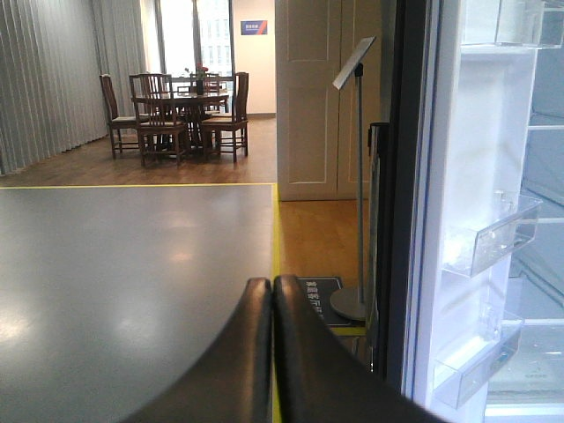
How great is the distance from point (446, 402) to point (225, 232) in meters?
2.223

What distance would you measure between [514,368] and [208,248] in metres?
1.824

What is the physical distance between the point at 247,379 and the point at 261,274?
2.285 metres

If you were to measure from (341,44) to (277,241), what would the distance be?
1639mm

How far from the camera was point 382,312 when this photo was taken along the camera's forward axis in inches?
33.31

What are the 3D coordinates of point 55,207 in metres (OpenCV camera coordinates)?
(-1.809, 0.124, 3.671)

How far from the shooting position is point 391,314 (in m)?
0.831

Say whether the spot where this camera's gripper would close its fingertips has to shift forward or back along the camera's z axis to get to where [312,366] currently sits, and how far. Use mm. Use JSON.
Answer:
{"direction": "back", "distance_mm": 45}

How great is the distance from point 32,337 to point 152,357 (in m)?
0.590

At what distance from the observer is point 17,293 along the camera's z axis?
2226 mm

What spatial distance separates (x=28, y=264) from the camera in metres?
2.559

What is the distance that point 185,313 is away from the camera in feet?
6.477

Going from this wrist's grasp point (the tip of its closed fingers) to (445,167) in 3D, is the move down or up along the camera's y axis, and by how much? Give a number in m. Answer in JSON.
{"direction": "up", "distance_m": 0.071}

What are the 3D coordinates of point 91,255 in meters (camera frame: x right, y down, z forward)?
(-1.101, 0.382, 2.678)

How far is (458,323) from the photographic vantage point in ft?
3.057

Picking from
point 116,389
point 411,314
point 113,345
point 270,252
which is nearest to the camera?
point 411,314

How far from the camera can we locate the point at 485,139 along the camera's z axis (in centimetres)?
85.4

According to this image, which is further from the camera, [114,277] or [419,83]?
[114,277]

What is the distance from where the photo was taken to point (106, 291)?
2.214m

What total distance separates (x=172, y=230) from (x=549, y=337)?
7.672ft

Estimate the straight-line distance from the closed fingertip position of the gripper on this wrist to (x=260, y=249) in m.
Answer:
2.546

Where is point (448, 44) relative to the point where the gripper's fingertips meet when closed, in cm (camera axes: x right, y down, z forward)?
(27.3, -25.9, 55.6)

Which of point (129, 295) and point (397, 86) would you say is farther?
point (129, 295)

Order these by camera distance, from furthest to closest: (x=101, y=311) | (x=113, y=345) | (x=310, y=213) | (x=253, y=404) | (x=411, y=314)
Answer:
(x=310, y=213), (x=101, y=311), (x=113, y=345), (x=411, y=314), (x=253, y=404)

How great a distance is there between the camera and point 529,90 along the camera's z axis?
85.1cm

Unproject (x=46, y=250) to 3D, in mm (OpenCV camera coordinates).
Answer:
(-1418, 365, 2766)
